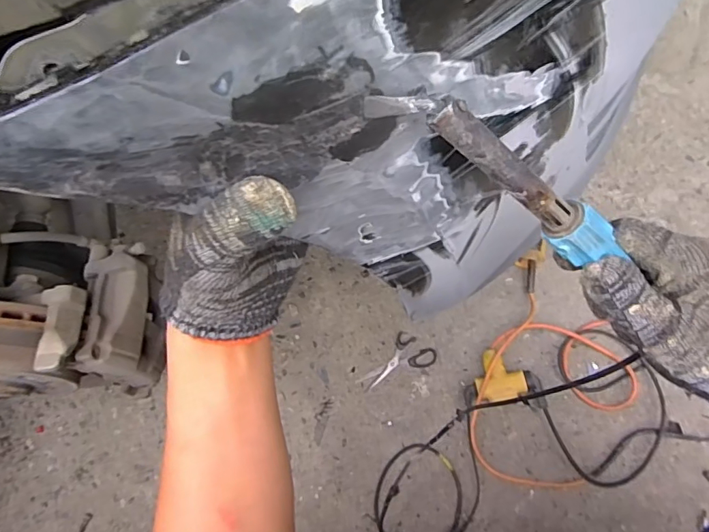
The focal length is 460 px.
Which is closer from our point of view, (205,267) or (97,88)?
(97,88)

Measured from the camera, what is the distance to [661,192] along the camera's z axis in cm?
91.5

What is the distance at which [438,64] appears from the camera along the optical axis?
206 mm

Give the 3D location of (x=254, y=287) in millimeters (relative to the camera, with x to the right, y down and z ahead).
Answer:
(-52, 11, 243)

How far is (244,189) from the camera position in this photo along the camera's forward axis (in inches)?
7.60

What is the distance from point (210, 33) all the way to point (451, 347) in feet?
2.43

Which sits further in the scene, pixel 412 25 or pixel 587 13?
pixel 587 13

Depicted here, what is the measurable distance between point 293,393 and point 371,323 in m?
0.19

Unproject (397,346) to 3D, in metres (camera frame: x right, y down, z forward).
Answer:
(0.078, 0.146, 0.836)

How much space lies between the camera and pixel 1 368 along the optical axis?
446 millimetres

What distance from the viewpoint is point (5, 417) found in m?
0.77

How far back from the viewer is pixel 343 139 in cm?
20.5

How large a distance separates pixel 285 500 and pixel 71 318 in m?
0.28

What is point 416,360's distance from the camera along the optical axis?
2.688 feet

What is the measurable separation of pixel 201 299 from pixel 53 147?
0.310 feet

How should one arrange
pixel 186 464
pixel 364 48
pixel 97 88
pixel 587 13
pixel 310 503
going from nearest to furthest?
1. pixel 97 88
2. pixel 364 48
3. pixel 587 13
4. pixel 186 464
5. pixel 310 503

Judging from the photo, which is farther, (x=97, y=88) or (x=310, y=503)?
(x=310, y=503)

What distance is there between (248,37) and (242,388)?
0.19m

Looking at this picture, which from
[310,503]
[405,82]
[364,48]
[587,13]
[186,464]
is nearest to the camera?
[364,48]

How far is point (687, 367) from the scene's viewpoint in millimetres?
248

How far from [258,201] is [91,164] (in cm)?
6.1

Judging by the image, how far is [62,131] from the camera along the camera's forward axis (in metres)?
0.15

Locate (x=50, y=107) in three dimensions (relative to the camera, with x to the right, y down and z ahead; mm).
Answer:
(-97, -51, 148)
